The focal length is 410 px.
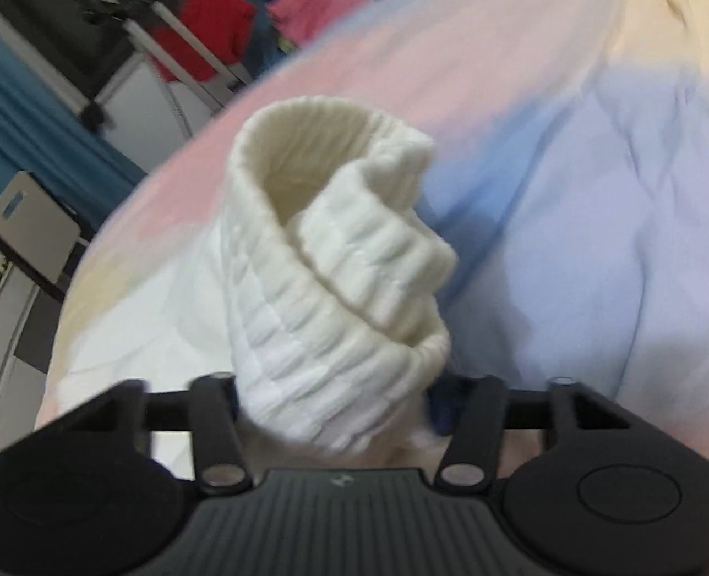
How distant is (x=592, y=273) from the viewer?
0.156 metres

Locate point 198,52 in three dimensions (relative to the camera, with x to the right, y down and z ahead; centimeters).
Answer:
(-49.1, -73.9, 107.3)

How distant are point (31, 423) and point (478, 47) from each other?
149.2 centimetres

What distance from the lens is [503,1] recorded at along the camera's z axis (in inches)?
12.14

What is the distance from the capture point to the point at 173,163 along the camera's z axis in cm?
56.2

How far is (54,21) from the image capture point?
1175 mm

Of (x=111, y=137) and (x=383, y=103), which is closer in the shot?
(x=383, y=103)

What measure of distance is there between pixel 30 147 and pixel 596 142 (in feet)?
6.931

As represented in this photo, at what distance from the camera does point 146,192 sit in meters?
0.565

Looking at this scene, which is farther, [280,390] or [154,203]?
[154,203]

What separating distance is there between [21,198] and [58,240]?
0.219 m

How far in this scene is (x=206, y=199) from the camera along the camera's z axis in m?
0.442

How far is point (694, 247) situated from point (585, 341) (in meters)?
0.068

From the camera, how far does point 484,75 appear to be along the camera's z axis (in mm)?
266

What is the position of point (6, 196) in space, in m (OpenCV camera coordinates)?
(-1.200, -0.294, 1.006)

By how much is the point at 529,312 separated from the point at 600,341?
3.4cm

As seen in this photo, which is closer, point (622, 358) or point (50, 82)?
point (622, 358)

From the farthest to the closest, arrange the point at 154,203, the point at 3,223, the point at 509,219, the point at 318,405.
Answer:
the point at 3,223 → the point at 154,203 → the point at 509,219 → the point at 318,405

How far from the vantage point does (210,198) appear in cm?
43.6

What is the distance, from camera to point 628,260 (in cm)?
14.8

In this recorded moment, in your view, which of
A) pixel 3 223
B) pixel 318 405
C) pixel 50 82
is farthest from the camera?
pixel 50 82

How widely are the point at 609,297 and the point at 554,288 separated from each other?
2.6cm

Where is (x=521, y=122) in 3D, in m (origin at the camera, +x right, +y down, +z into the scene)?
(0.103, -0.100, 0.222)
